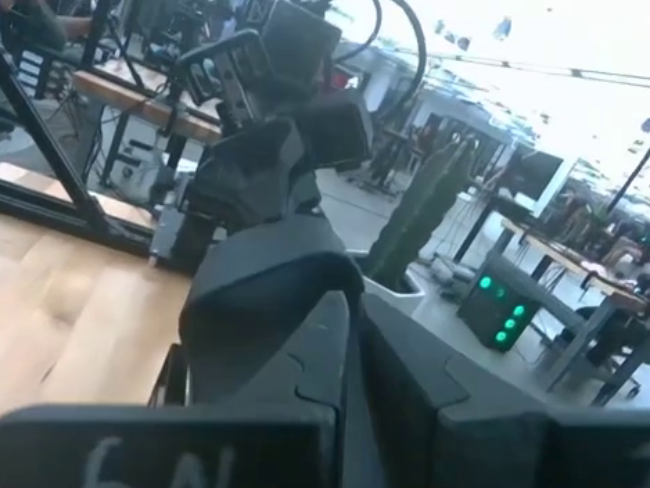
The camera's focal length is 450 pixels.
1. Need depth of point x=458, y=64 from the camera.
Around 572.3 cm.
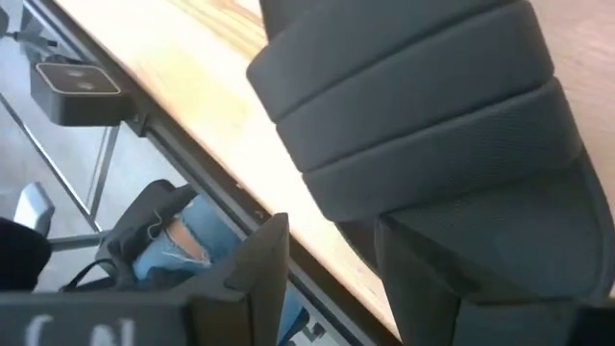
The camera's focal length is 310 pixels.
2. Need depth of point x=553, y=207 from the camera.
Around 8.5 cm.
